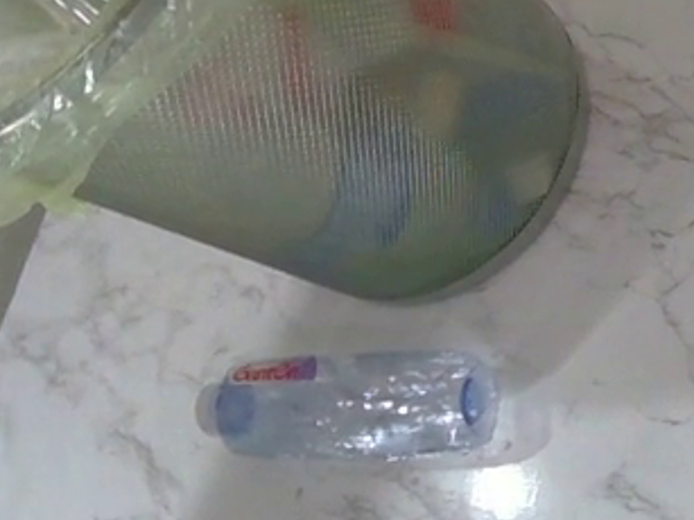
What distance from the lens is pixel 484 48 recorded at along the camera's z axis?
15.36 inches

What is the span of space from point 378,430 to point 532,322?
0.321ft

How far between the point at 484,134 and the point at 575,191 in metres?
0.095

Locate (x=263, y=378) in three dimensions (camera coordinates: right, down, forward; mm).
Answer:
(-45, 64, 503)

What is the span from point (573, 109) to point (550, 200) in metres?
0.051

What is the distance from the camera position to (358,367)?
1.549ft

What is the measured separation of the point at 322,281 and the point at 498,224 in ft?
0.334

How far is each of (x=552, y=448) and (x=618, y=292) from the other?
0.084 meters

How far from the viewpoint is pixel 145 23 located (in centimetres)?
26.8

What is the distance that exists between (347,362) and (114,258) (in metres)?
0.298

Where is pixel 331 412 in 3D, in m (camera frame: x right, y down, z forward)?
(-0.008, 0.079, 0.478)

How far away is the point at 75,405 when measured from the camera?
2.226ft

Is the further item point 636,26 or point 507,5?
point 636,26

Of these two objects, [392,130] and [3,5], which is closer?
[392,130]

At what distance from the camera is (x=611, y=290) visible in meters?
0.448

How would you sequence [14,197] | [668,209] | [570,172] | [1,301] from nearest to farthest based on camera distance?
[14,197] → [668,209] → [570,172] → [1,301]

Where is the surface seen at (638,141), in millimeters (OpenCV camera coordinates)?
(156, -63, 464)

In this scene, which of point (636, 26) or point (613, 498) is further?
point (636, 26)

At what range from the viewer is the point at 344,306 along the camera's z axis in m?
0.552

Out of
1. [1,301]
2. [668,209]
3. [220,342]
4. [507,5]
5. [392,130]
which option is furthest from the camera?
[1,301]

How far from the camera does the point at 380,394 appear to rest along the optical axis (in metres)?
0.460

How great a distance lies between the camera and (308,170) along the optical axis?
36.5 centimetres

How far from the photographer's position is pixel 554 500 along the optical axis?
434 mm
